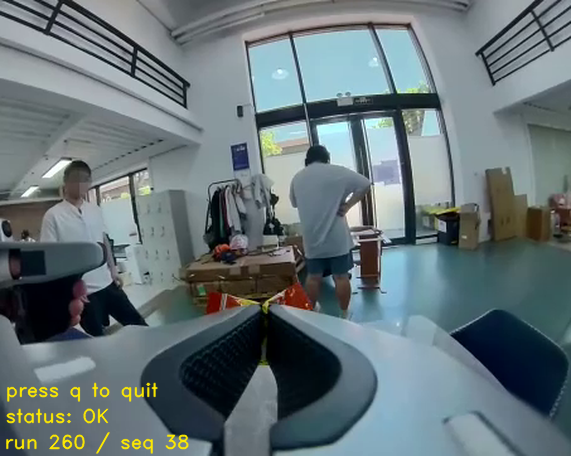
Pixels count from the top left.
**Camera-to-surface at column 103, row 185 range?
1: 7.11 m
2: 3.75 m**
2: 3.75 m

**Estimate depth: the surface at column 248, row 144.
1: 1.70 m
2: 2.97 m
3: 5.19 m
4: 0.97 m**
2: 2.97 m

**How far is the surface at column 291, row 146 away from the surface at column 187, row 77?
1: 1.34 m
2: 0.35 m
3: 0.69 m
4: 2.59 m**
4: 2.59 m

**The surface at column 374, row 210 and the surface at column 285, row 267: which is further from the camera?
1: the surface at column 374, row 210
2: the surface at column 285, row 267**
1: the surface at column 374, row 210

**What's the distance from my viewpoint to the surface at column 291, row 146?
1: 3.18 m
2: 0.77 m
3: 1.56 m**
1: 3.18 m

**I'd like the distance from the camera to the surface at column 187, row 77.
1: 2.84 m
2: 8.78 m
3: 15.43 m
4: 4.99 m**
1: 2.84 m

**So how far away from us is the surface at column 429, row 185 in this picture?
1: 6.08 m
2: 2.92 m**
2: 2.92 m

